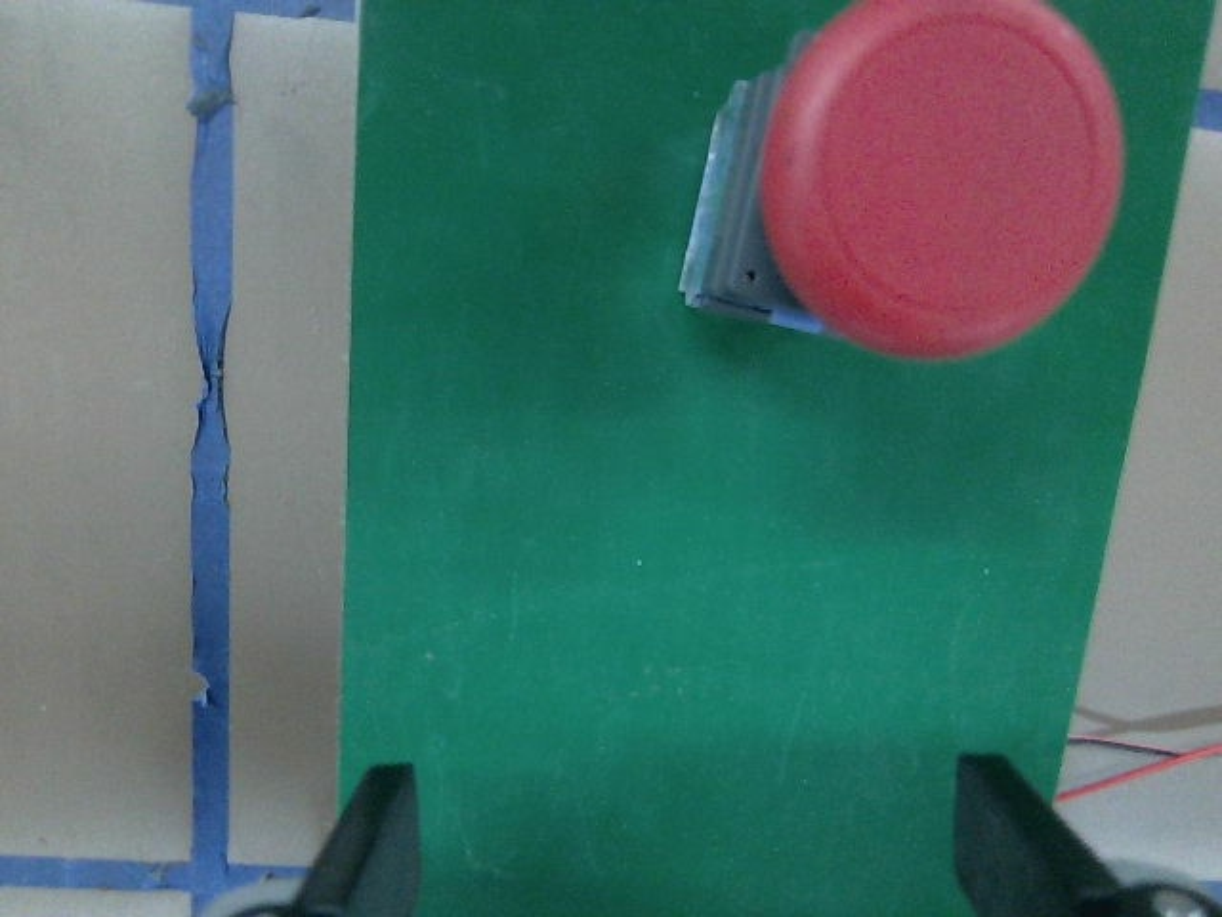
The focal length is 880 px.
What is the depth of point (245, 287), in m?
0.22
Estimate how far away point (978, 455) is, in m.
0.17
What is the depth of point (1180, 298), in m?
0.24
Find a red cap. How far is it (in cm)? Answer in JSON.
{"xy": [936, 174], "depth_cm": 11.0}
